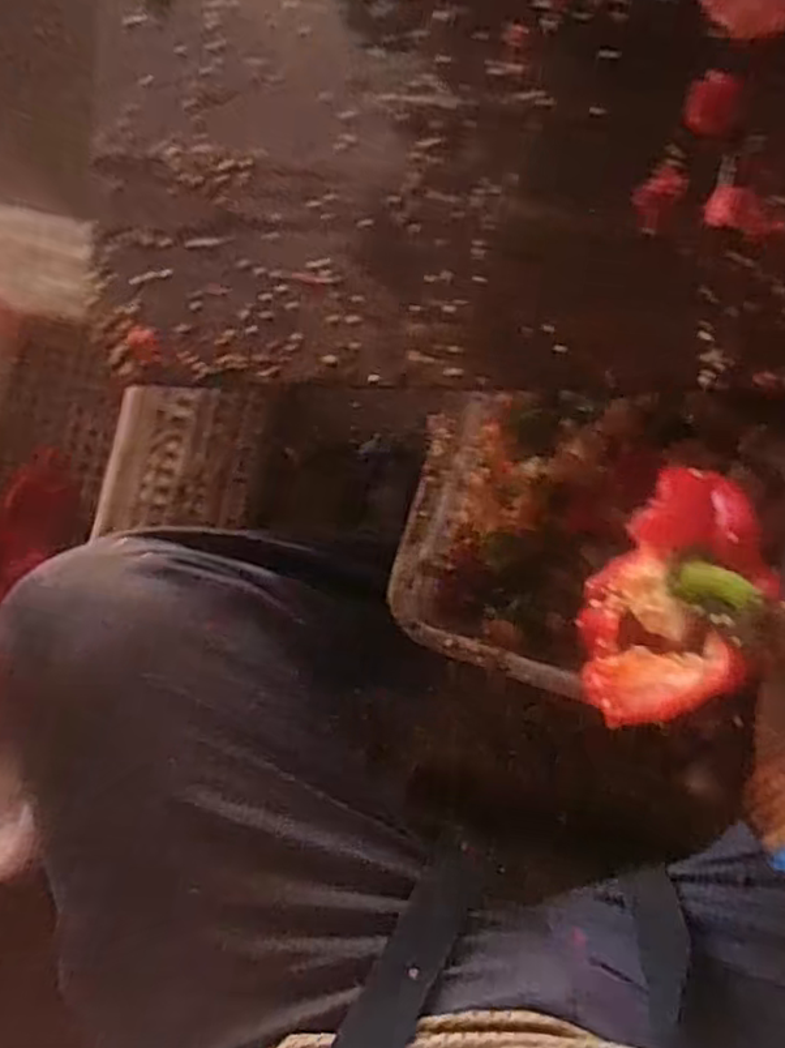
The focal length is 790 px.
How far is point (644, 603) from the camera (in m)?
0.377
